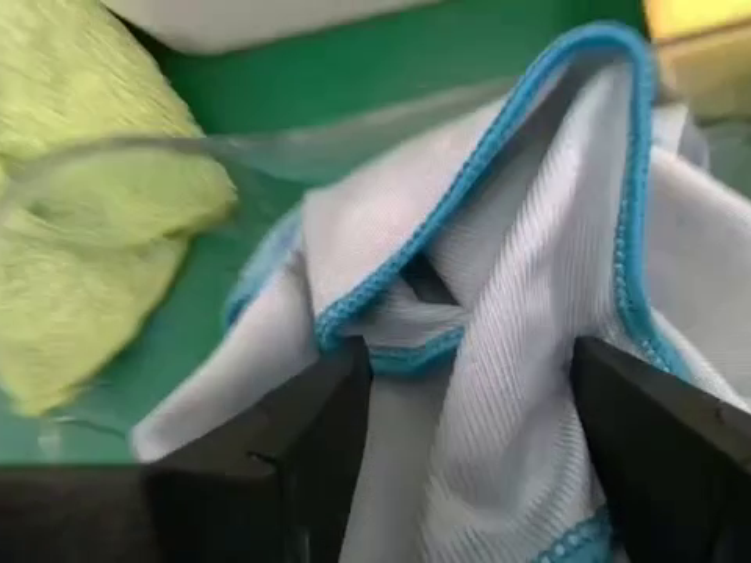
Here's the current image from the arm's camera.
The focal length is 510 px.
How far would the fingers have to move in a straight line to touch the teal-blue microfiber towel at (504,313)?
Distance is 0.8 inches.
